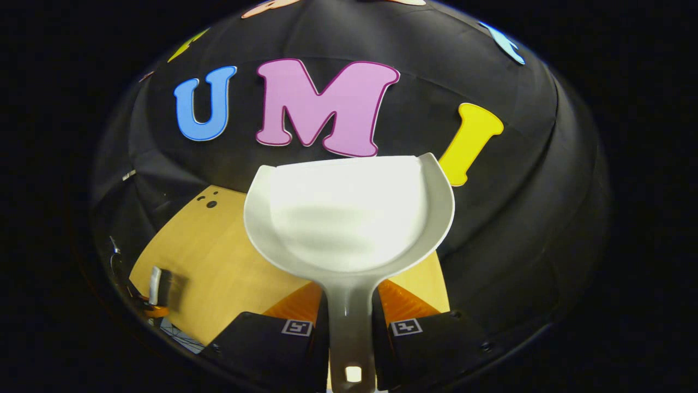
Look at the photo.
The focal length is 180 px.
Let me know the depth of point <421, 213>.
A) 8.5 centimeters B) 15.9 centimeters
B
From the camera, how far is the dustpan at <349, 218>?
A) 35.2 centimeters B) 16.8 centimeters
B
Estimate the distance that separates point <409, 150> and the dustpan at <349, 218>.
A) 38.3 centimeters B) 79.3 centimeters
A
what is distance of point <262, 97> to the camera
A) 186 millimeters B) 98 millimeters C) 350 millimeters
C
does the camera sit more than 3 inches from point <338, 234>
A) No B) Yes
B
